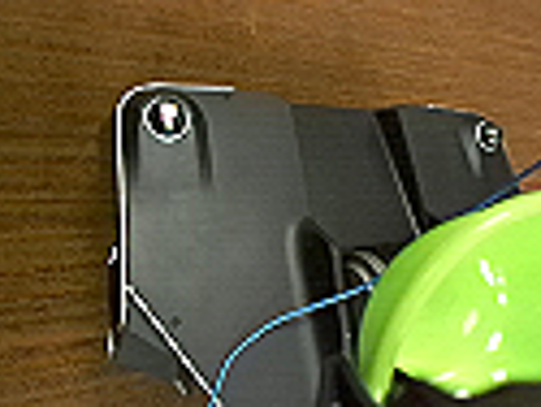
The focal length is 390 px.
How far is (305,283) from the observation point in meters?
0.47

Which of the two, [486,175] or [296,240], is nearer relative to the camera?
[296,240]

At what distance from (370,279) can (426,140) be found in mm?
336

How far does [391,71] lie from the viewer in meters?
0.85

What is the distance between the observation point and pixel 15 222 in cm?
60.0

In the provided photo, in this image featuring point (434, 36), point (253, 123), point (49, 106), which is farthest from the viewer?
point (434, 36)

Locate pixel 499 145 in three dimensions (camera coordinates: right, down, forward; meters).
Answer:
(0.420, -0.107, 0.700)

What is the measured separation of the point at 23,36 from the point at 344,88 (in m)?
0.59

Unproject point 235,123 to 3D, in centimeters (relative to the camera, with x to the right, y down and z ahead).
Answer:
(-4.5, -10.6, 52.3)

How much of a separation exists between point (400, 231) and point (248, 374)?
1.019ft

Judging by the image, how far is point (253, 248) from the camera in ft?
1.53

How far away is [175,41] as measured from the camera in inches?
29.98

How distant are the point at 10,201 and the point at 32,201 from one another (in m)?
0.04

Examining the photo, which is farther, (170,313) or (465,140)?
(465,140)

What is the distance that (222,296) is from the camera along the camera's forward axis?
43.9 centimetres

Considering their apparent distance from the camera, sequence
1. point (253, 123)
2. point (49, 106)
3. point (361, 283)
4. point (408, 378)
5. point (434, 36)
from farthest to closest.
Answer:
point (434, 36) > point (49, 106) > point (253, 123) > point (361, 283) > point (408, 378)

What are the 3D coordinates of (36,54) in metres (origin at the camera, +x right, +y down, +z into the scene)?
(-0.402, -0.258, 0.698)

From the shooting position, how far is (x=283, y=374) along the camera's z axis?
427 millimetres

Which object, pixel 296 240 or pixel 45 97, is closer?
pixel 296 240

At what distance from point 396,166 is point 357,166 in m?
0.07

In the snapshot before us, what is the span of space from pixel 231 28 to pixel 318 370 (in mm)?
685

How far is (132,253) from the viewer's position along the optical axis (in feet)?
1.41

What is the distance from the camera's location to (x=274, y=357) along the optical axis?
0.43 metres
